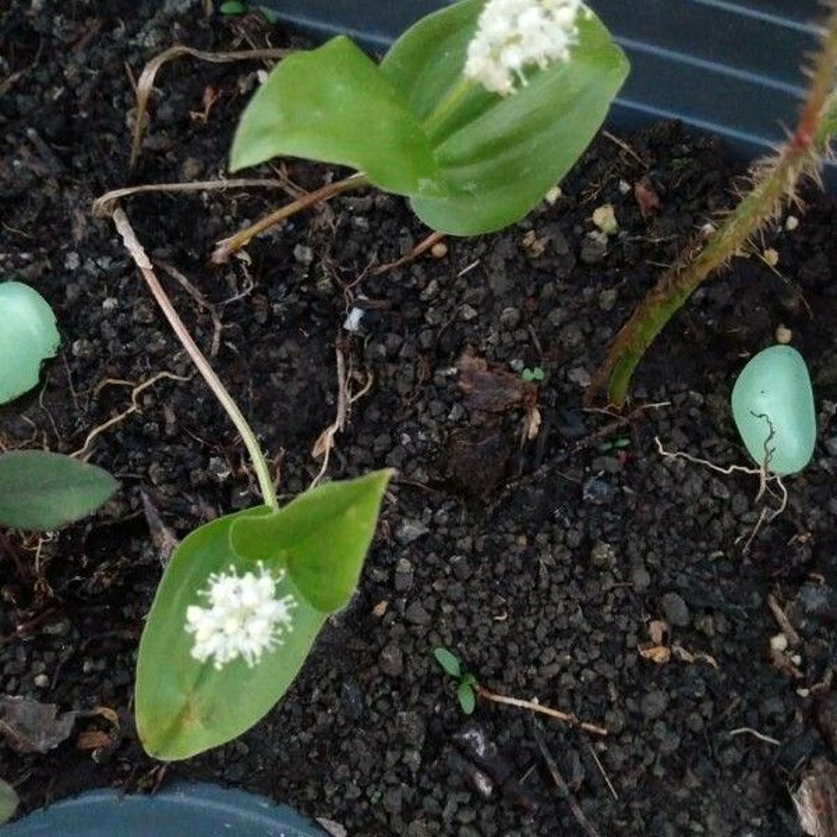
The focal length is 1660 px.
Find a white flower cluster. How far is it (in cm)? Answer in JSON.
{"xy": [239, 617], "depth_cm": 22.5}
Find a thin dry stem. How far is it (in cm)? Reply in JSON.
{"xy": [198, 357], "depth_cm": 26.5}
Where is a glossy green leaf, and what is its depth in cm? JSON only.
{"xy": [194, 685], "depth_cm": 23.7}
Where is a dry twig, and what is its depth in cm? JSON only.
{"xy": [177, 187], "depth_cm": 28.1}
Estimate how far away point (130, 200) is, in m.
0.287
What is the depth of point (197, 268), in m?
0.287
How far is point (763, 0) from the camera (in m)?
0.278
